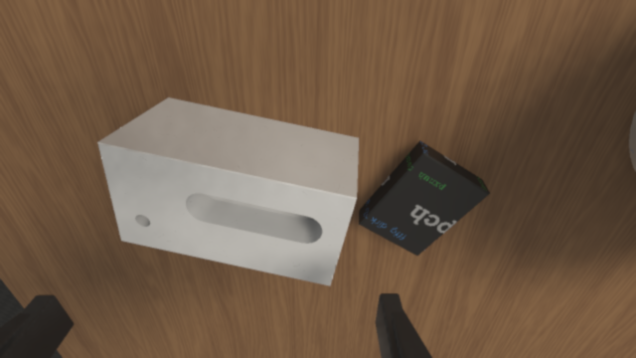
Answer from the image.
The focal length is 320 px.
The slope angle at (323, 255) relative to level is 0 deg.
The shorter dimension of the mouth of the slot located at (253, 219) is 0.6 inches.
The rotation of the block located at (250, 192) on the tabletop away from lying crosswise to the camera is 10 deg.
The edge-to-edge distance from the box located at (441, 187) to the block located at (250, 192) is 0.4 inches.
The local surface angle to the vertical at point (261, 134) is 0 deg.
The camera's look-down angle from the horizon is 57 deg.
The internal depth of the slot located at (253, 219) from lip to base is 0.6 inches.
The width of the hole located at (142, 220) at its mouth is 0.3 inches.
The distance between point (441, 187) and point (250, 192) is 3.6 inches.
